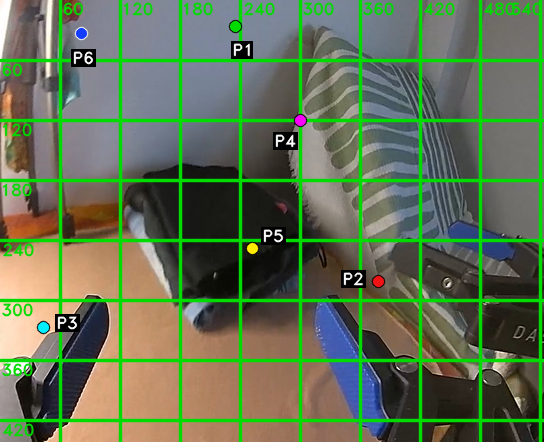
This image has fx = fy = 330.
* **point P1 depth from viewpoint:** 0.488 m
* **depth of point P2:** 0.581 m
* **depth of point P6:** 0.332 m
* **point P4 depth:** 0.655 m
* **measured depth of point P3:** 0.299 m
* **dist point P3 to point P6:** 0.379 m
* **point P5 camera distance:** 0.418 m
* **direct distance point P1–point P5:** 0.370 m
